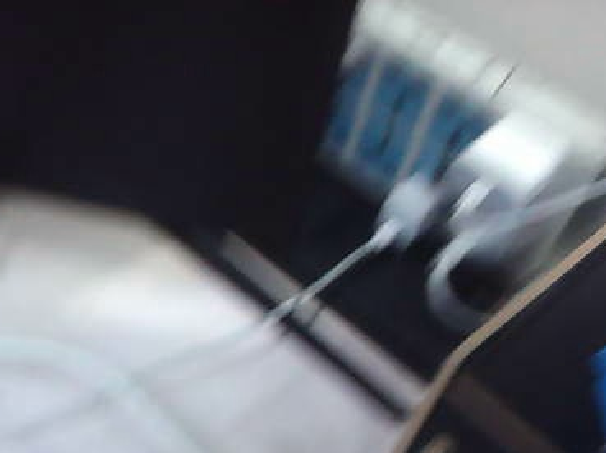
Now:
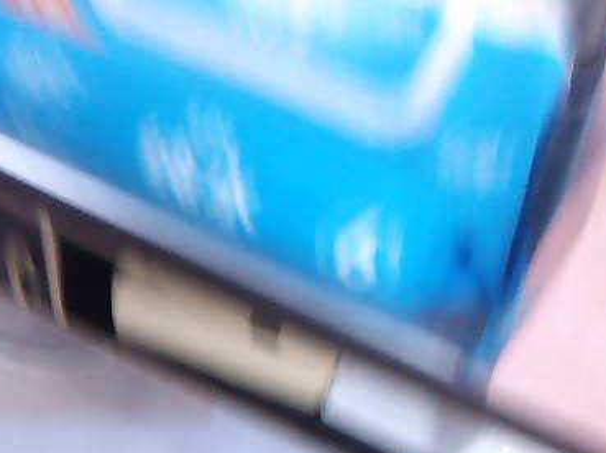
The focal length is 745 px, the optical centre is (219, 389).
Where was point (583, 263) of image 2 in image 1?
out of view
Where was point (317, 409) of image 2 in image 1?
out of view
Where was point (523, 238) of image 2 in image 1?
out of view
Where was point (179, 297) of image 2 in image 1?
out of view
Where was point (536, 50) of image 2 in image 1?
out of view
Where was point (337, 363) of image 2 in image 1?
out of view
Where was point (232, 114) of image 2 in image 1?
out of view
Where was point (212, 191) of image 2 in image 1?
out of view
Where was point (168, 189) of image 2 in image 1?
out of view
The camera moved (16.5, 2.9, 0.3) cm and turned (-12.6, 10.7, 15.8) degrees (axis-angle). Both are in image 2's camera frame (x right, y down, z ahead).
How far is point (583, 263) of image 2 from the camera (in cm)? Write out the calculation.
Match in image 1: out of view, so can't triangulate
Depth by eye ≈ 19.0 cm
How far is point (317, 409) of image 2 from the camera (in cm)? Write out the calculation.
Match in image 1: out of view, so can't triangulate
Depth by eye ≈ 29.8 cm
